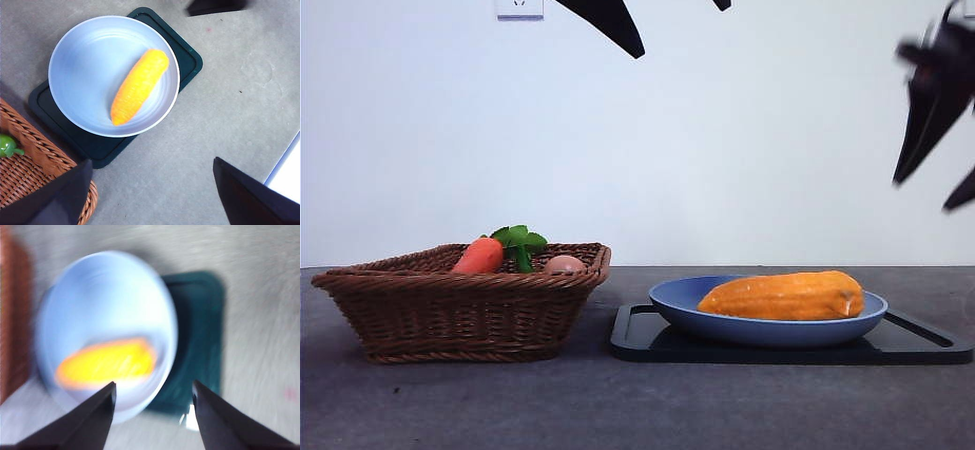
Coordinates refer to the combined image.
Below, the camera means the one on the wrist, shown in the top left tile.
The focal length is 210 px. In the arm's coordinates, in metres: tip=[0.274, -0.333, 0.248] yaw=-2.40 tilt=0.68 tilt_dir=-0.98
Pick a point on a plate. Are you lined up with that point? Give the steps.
Plate: pixel (88, 61)
Spot straight below the gripper: (138, 175)
Error right in the picture ≈ -0.087 m
Error up in the picture ≈ 0.185 m
Picture right, in the arm's axes = (cos(yaw), sin(yaw)) = (cos(-2.40), sin(-2.40)) = (-0.737, -0.675)
Picture up, in the arm's axes = (-sin(yaw), cos(yaw)) = (0.675, -0.737)
Move = error right × picture right + error up × picture up = -0.087 × (-0.737, -0.675) + 0.185 × (0.675, -0.737) = (0.189, -0.078) m
Goal = tip + move = (0.274, -0.333) + (0.189, -0.078) = (0.463, -0.411) m
Distance to move = √(0.189² + (-0.078)²) = 0.204 m
Lined up (within 0.02 m)? 0.204 ≥ 0.02, so no
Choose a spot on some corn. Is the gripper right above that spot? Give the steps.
Corn: pixel (139, 86)
Spot straight below the gripper: (138, 175)
Error right in the picture ≈ -0.002 m
Error up in the picture ≈ 0.125 m
Picture right, in the arm's axes = (cos(yaw), sin(yaw)) = (cos(-2.40), sin(-2.40)) = (-0.737, -0.675)
Picture up, in the arm's axes = (-sin(yaw), cos(yaw)) = (0.675, -0.737)
Move = error right × picture right + error up × picture up = -0.002 × (-0.737, -0.675) + 0.125 × (0.675, -0.737) = (0.086, -0.091) m
Goal = tip + move = (0.274, -0.333) + (0.086, -0.091) = (0.360, -0.424) m
Distance to move = √(0.086² + (-0.091)²) = 0.125 m
Lined up (within 0.02 m)? 0.125 ≥ 0.02, so no
